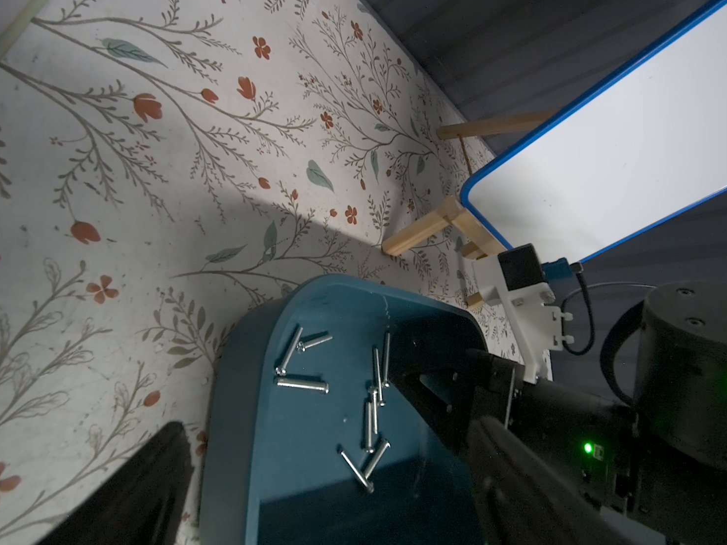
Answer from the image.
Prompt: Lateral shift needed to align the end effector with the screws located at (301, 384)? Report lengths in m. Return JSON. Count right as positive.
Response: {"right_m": -0.016}

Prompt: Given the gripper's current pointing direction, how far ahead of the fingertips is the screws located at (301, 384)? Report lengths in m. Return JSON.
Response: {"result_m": 0.094}

